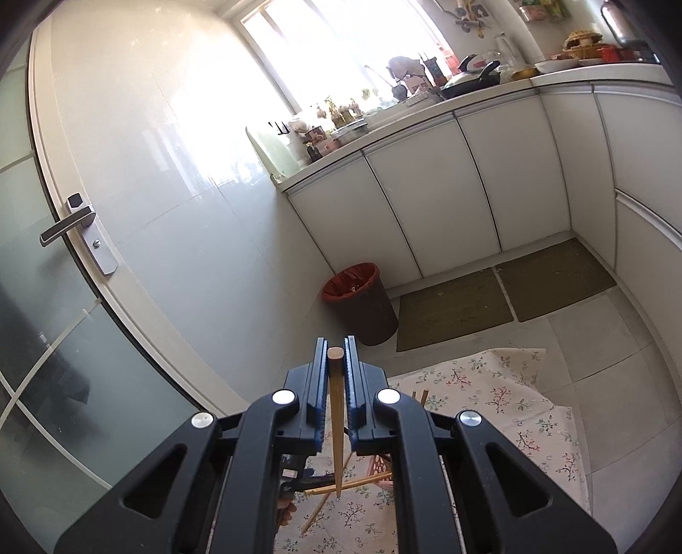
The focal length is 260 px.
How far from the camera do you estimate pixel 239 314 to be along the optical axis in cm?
74.8

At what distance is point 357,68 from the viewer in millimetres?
1238

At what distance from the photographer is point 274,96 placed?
52.89 inches

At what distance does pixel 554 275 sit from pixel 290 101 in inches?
71.86

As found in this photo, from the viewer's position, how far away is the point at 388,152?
3.041 ft

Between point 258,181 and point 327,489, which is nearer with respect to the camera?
point 327,489

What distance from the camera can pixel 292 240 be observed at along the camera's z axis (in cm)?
110.4

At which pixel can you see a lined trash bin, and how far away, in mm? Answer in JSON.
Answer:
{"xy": [362, 307], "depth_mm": 1039}

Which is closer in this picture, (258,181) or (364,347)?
(258,181)

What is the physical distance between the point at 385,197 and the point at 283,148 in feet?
2.03

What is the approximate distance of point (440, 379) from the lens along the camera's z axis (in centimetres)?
51.9

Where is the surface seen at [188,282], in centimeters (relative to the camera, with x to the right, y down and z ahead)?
(-39.4, 0.2, 61.9)

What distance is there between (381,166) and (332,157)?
20.2 cm

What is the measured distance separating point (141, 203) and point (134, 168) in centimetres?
11.6

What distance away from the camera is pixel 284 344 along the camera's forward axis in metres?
0.88

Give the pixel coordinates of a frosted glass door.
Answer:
(51, 298)

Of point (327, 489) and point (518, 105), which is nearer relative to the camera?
point (327, 489)

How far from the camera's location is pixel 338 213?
1137mm

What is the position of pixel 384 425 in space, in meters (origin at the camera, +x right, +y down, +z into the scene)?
(0.014, 0.043, 0.069)
